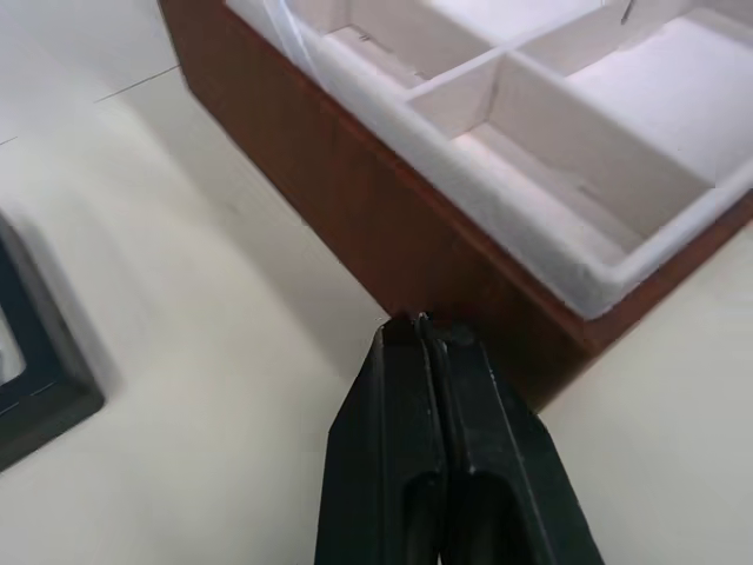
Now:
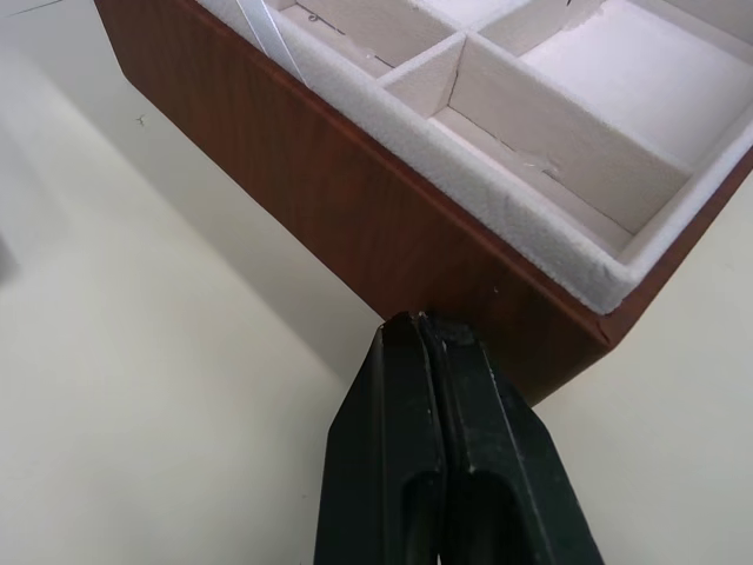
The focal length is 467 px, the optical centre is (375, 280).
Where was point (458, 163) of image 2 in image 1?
moved
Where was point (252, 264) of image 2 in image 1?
hidden
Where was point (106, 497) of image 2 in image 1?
out of view
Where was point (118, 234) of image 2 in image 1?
[237, 331]
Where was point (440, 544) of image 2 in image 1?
on the gripper
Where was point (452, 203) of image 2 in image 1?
moved
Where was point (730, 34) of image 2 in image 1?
out of view
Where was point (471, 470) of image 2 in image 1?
on the gripper
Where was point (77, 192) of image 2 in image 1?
[191, 284]
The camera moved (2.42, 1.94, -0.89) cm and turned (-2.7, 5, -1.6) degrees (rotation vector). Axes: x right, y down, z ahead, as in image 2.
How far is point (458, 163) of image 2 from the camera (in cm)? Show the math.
Match in image 1: it moved, so can't triangulate
Depth ≈ 7.3 cm
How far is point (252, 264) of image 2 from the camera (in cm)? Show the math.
Match in image 1: hidden, so can't triangulate
Depth ≈ 12.8 cm
